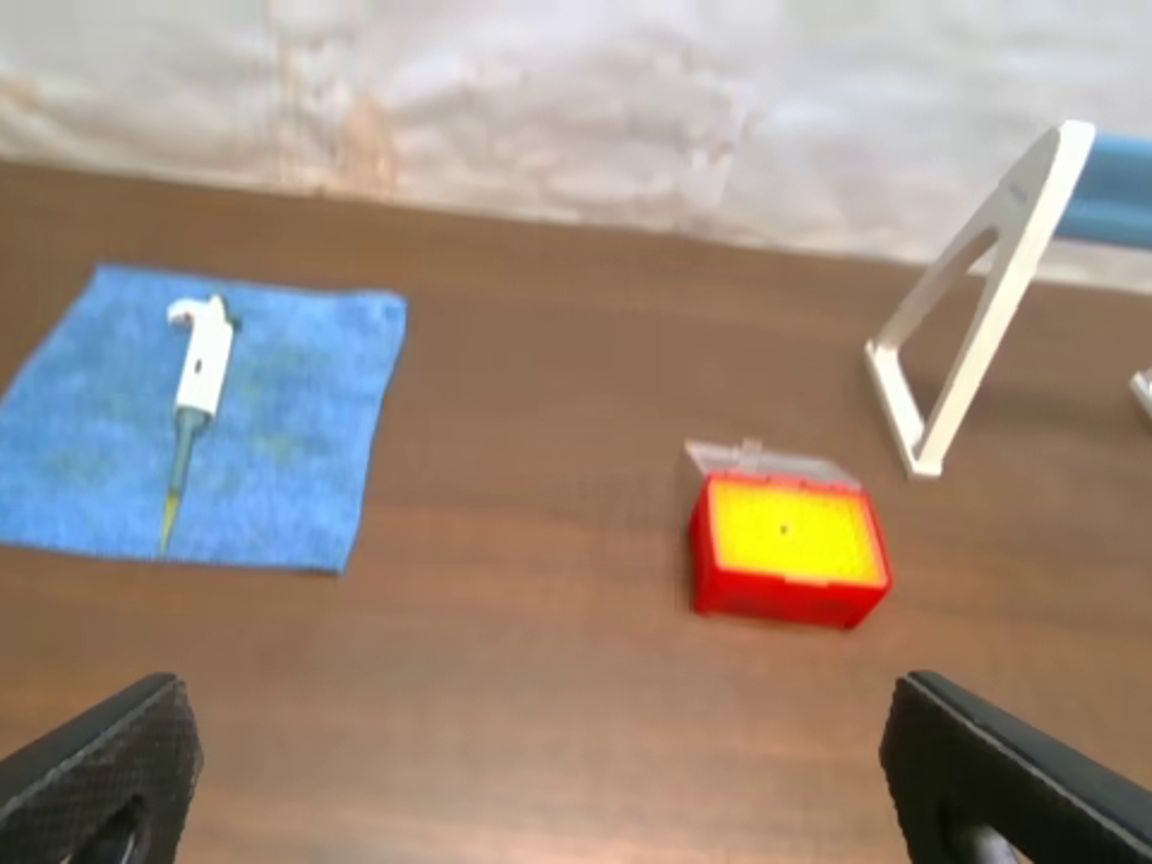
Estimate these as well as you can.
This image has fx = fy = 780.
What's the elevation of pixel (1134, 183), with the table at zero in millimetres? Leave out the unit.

250

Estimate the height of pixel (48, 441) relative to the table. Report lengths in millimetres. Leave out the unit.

0

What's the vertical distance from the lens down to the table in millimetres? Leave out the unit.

481

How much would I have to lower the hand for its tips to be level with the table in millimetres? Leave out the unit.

386

